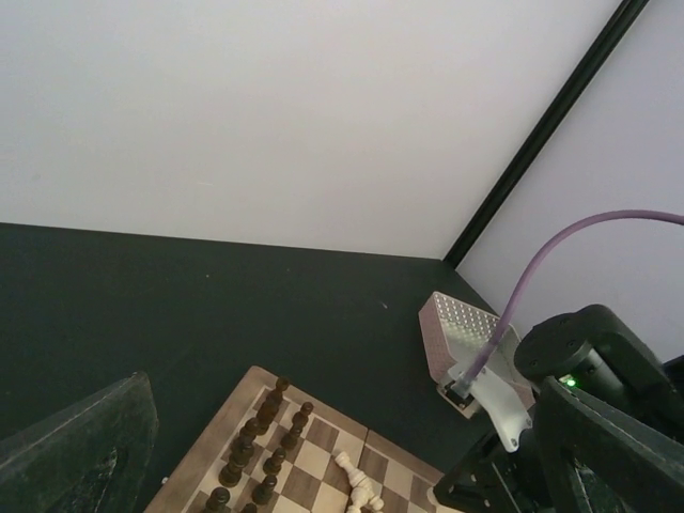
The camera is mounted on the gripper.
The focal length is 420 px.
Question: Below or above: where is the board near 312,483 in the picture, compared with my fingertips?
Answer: below

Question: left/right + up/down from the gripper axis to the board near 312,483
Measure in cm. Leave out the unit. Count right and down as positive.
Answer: (-3.1, 27.1)

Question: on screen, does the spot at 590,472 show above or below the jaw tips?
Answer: below

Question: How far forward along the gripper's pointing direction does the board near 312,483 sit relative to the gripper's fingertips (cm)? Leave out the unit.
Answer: 17.8

